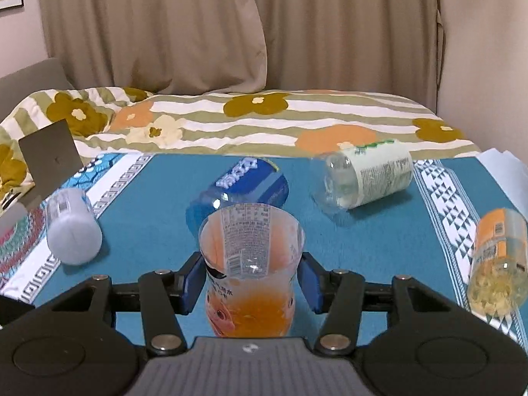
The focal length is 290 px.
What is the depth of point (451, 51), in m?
0.94
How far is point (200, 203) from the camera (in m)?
0.24
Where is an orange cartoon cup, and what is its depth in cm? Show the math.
Position in the image: (250, 243)
Endpoints: (207, 270), (296, 270)
Size in the image = 296 - 207 = 89 px
Physical size ≈ 3.8 cm
Depth = focal length * physical size / size in the image = 290 * 3.8 / 89 = 12.4 cm
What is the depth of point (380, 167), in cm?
26.8
